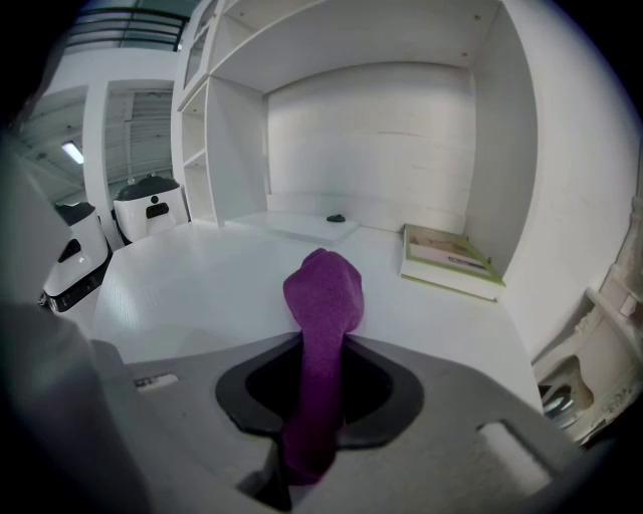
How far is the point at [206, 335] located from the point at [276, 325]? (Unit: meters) approx. 0.071 meters
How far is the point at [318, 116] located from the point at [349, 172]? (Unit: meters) approx. 0.212 meters
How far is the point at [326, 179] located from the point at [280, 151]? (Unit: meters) approx. 0.223 meters
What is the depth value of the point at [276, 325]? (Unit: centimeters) approx. 13.5 centimeters
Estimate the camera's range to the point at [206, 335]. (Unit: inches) approx. 4.5 inches
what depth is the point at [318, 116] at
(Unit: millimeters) approx. 378 millimeters
